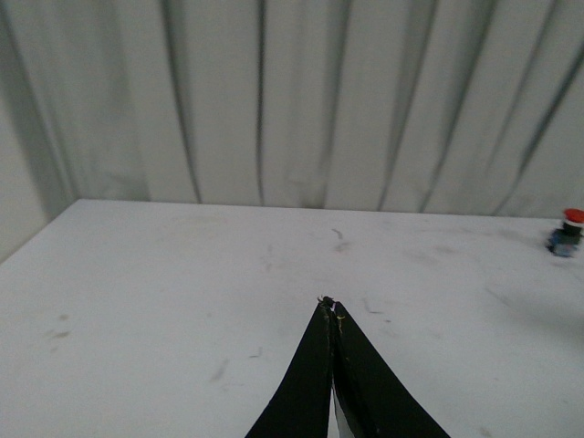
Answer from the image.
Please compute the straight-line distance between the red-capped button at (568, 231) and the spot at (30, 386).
about 76.2 cm
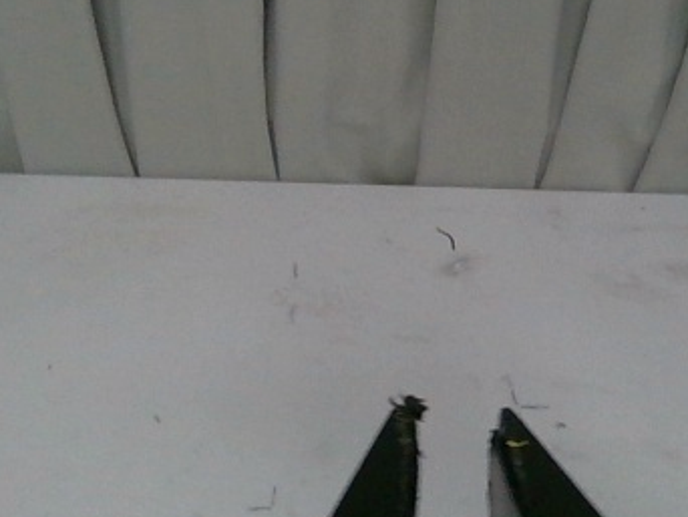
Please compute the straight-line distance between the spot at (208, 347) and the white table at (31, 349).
about 11.0 cm
